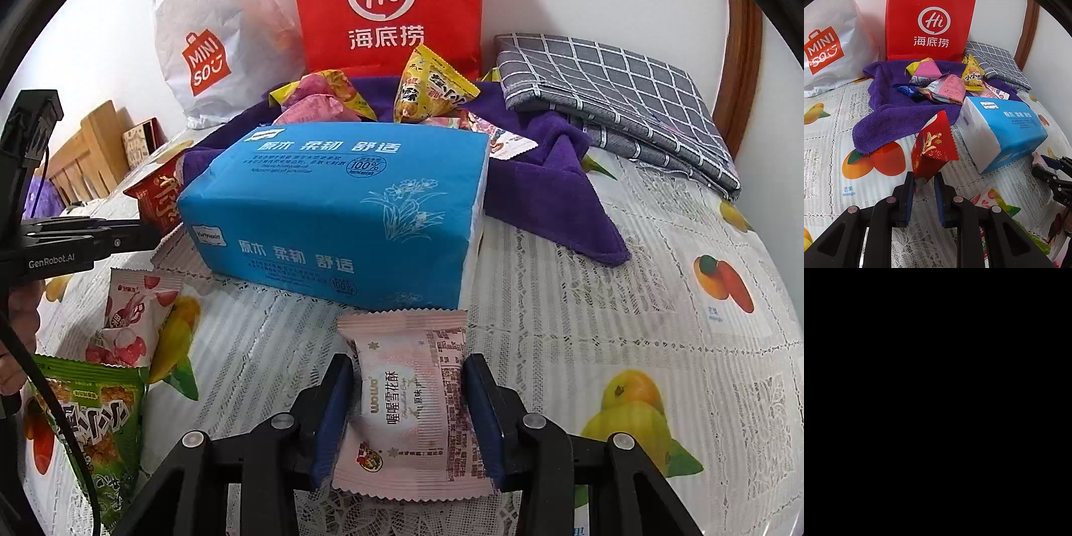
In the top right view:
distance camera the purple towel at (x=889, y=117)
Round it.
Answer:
approx. 14 cm
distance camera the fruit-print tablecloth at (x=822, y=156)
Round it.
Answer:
approx. 12 cm
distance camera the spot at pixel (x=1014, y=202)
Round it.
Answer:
approx. 13 cm
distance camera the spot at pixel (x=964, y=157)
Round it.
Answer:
approx. 17 cm
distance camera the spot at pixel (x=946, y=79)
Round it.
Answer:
approx. 19 cm
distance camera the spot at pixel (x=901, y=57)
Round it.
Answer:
approx. 28 cm
